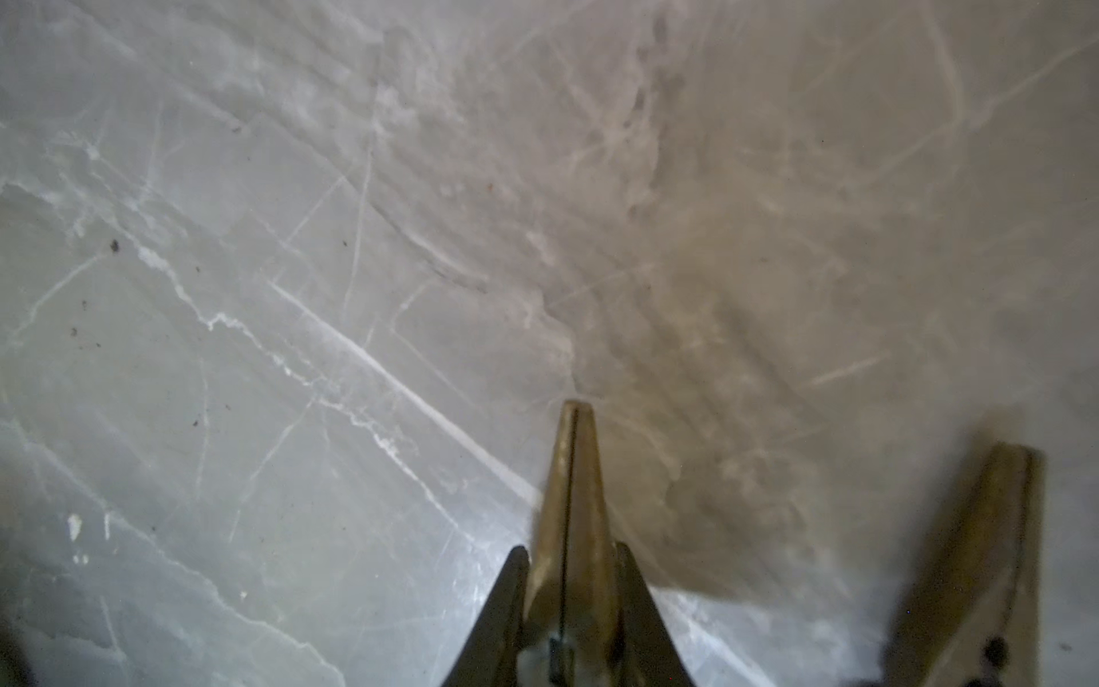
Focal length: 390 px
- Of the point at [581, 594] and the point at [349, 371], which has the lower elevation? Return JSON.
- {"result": "point at [349, 371]"}
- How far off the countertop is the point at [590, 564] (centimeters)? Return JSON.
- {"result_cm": 2.3}
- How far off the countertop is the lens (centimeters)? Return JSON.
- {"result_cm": 9.2}
